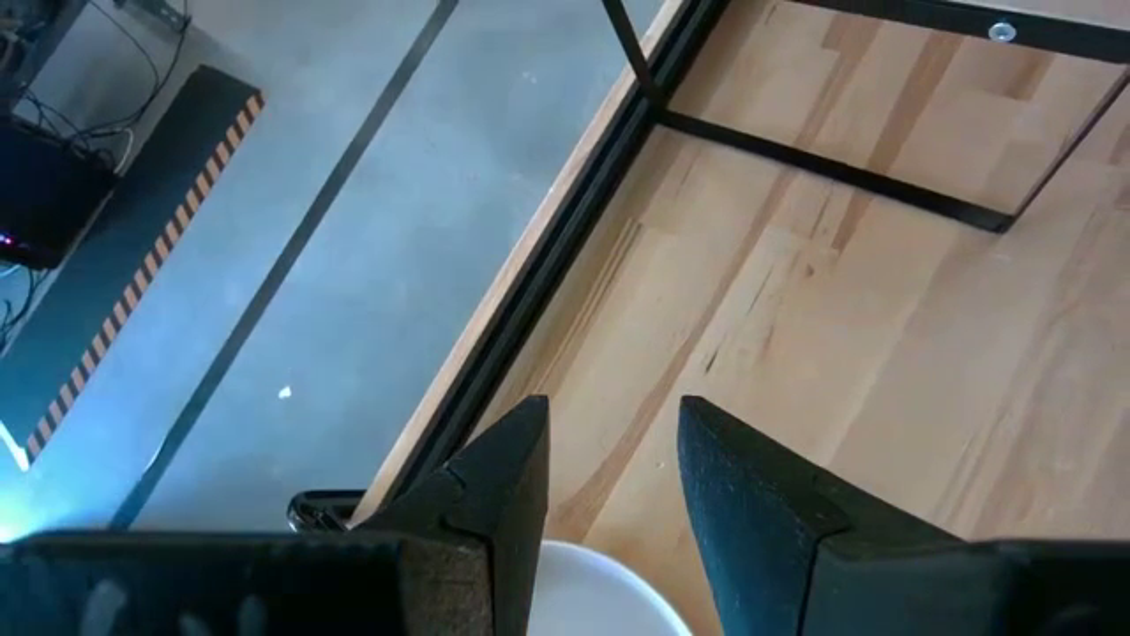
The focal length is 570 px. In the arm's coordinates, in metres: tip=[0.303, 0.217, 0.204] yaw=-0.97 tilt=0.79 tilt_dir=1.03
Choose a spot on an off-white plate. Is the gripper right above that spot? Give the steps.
Off-white plate: pixel (594, 601)
Where the gripper would land: (750, 493)
Gap right in the image ≈ -0.087 m
Gap up in the image ≈ -0.054 m
Image right, in the arm's axes = (cos(yaw), sin(yaw)) = (cos(-0.97), sin(-0.97)) = (0.565, -0.825)
Image up, in the arm's axes = (-sin(yaw), cos(yaw)) = (0.825, 0.565)
Move = gap right × image right + gap up × image up = -0.087 × (0.565, -0.825) + (-0.054) × (0.825, 0.565) = (-0.094, 0.041) m
Target = tip + move = (0.303, 0.217) + (-0.094, 0.041) = (0.209, 0.258) m
Distance to move = √((-0.094)² + 0.041²) = 0.103 m
Lined up (within 0.02 m)? 0.103 ≥ 0.02, so no
